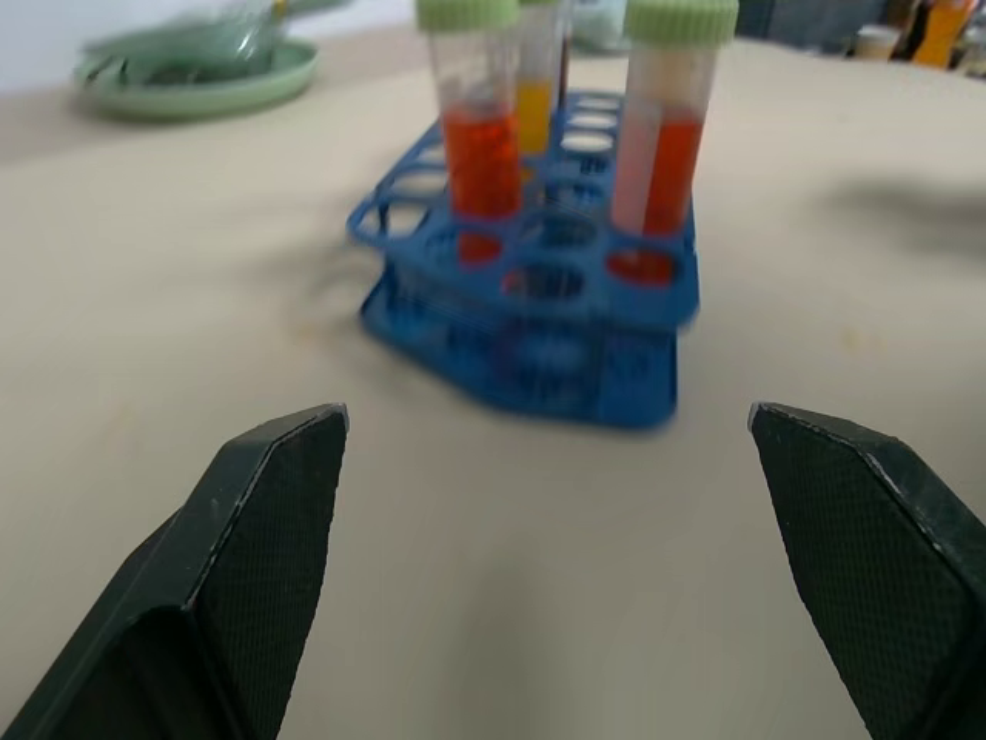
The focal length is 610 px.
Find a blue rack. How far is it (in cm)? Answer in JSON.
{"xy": [590, 312], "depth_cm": 18.7}
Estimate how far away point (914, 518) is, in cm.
6.4
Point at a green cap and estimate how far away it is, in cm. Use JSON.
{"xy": [655, 22], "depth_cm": 19.0}
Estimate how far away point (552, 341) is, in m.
0.23
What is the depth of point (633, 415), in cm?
20.9
